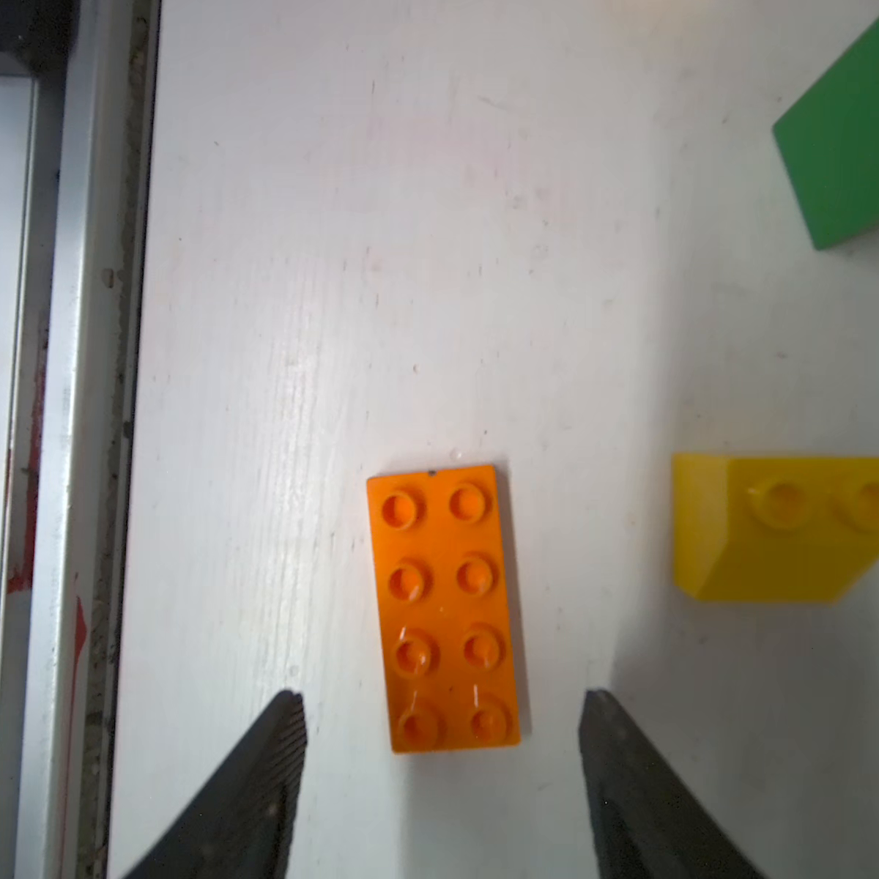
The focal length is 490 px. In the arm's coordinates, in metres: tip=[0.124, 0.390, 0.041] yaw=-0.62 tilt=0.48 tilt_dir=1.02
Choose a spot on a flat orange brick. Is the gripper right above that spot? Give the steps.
Flat orange brick: pixel (446, 609)
Spot straight below the gripper: (444, 658)
Offset right in the image ≈ 0.000 m
Offset up in the image ≈ 0.011 m
Image right, in the arm's axes = (cos(yaw), sin(yaw)) = (cos(-0.62), sin(-0.62)) = (0.814, -0.581)
Image up, in the arm's axes = (-sin(yaw), cos(yaw)) = (0.581, 0.814)
Move = offset right * image right + offset up * image up = 0.000 * (0.814, -0.581) + 0.011 * (0.581, 0.814) = (0.006, 0.009) m
New position = tip + move = (0.124, 0.390) + (0.006, 0.009) = (0.130, 0.399) m
Distance to move = sqrt(0.006^2 + 0.009^2) = 0.011 m
Lined up (within 0.02 m)? 0.011 < 0.02, so yes
